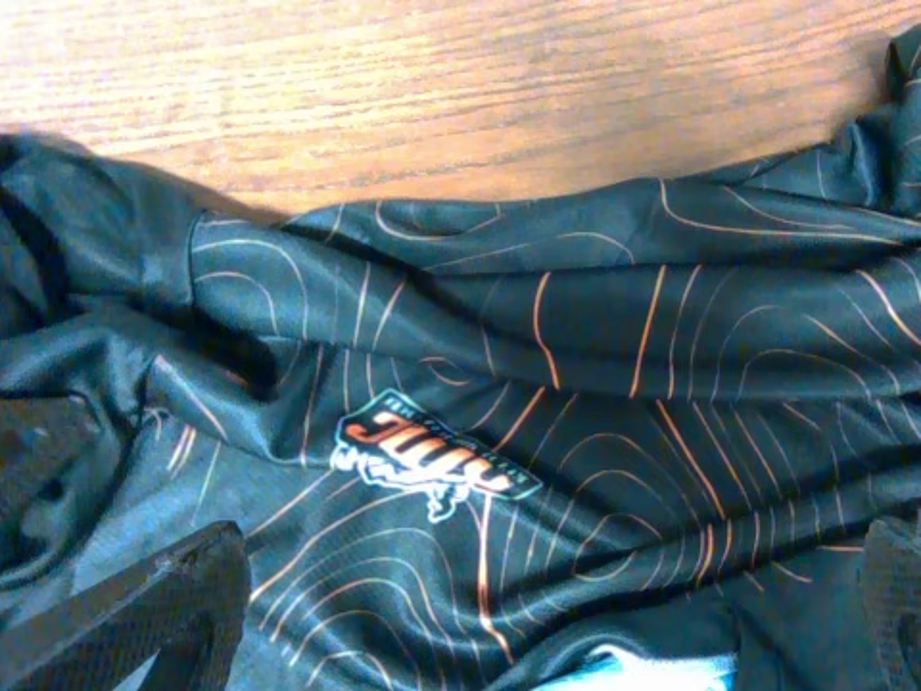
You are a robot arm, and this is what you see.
left/right distance from the fingertips to the fabric near (735, 357)
[centimetres] 7.0 centimetres right
How far is the fabric near (735, 357) beyond where the jaws currently end, along the gripper axis? [centimetres] 14.2 centimetres
